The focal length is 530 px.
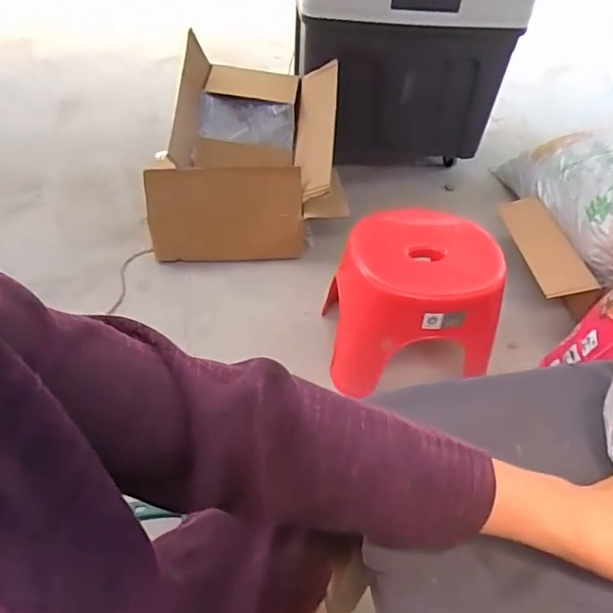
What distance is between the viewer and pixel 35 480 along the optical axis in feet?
0.785

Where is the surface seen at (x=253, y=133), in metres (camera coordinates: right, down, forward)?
(-0.141, -0.461, 1.423)

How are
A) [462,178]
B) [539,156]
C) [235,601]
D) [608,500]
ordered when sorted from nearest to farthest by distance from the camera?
[608,500]
[235,601]
[539,156]
[462,178]

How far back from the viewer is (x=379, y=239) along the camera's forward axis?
1.030 meters

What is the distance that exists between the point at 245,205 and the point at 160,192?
205 millimetres

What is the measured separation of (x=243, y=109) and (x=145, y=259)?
46.0cm

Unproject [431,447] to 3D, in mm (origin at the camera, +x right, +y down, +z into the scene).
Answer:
(81, 92, 347)

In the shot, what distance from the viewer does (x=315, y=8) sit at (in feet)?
4.626

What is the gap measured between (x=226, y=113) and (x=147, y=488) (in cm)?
123.4

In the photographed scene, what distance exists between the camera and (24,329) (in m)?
0.261

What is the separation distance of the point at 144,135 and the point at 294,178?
0.745m

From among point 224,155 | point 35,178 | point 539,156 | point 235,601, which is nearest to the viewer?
point 235,601

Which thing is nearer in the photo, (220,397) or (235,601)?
(220,397)

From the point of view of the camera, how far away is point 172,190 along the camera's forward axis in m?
1.299

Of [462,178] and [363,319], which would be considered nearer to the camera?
[363,319]

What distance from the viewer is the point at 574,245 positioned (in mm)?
1290

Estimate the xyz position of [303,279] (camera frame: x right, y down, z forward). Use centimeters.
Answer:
(-0.7, -6.8, 132.8)

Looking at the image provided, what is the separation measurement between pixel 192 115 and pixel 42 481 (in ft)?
3.854

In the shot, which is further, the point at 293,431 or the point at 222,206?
the point at 222,206

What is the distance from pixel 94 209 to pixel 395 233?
106.6 centimetres

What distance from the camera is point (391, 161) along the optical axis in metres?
1.673

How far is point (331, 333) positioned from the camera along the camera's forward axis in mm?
1250

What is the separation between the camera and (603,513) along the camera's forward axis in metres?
0.346
